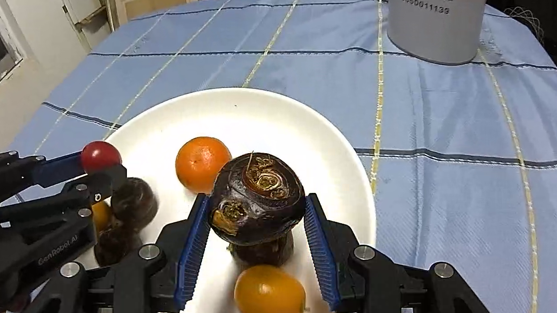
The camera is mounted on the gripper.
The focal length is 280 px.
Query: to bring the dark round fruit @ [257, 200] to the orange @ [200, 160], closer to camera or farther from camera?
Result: farther
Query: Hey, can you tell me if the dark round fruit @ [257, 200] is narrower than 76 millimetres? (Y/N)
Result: Y
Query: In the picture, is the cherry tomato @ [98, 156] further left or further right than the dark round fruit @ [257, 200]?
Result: left
